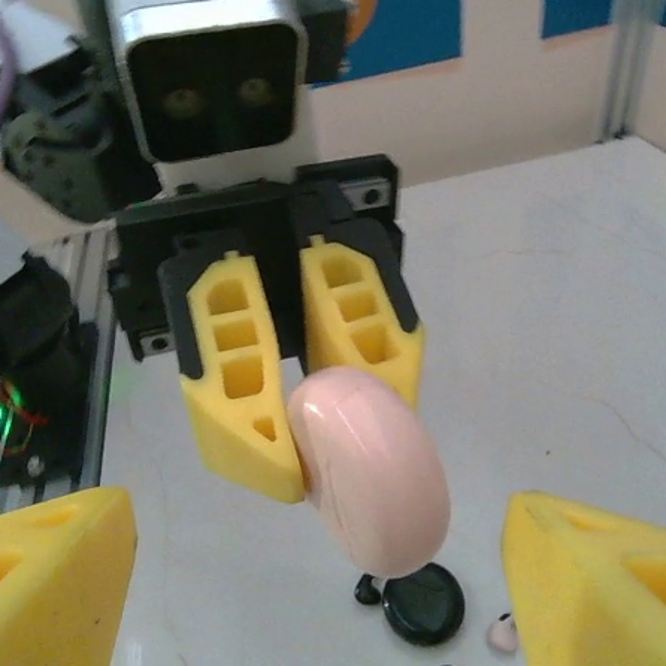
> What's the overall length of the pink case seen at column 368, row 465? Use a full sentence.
Based on the photo, the length of the pink case seen at column 368, row 465 is estimated at 0.05 m.
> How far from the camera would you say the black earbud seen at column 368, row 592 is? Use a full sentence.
In this image, the depth of the black earbud seen at column 368, row 592 is roughly 0.36 m.
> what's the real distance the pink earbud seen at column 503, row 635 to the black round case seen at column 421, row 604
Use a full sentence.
The black round case seen at column 421, row 604 lies at a distance from the pink earbud seen at column 503, row 635 of about 0.05 m.
